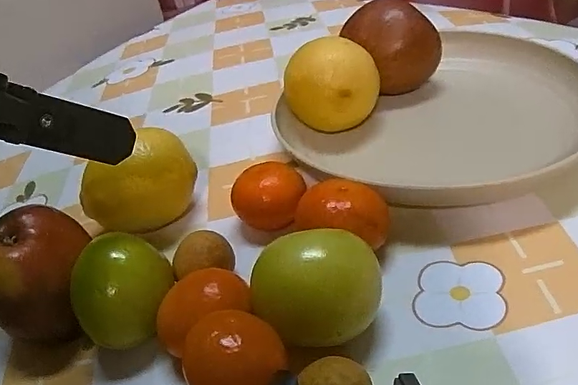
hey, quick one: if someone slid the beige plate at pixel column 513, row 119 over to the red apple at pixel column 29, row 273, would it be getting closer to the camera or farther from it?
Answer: closer
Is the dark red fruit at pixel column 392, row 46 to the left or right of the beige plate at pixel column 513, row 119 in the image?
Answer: left
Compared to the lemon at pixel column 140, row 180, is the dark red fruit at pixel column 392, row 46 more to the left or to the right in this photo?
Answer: right
